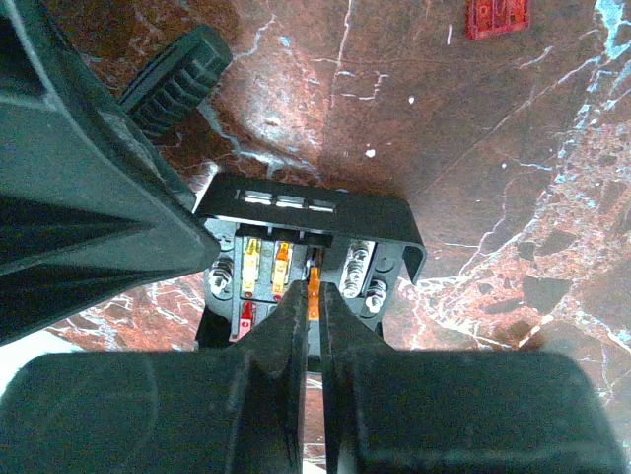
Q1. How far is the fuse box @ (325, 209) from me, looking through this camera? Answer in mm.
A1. Roughly 149 mm

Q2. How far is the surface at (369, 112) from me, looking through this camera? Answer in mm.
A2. Roughly 145 mm

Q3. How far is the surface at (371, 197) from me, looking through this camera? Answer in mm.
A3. Roughly 161 mm

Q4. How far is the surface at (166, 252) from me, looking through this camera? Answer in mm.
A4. Roughly 126 mm

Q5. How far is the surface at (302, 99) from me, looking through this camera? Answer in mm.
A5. Roughly 142 mm

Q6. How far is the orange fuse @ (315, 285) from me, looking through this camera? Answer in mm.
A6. Roughly 143 mm

